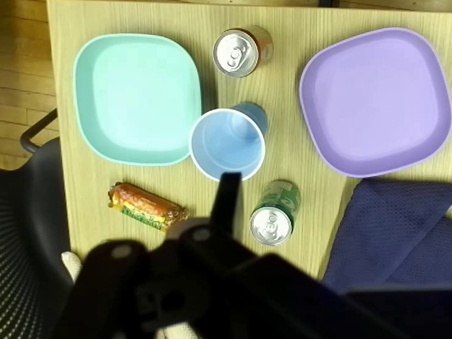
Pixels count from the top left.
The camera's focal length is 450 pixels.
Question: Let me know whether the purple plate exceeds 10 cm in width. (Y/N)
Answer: Y

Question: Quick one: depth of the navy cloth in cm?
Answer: Depth: 61.4 cm.

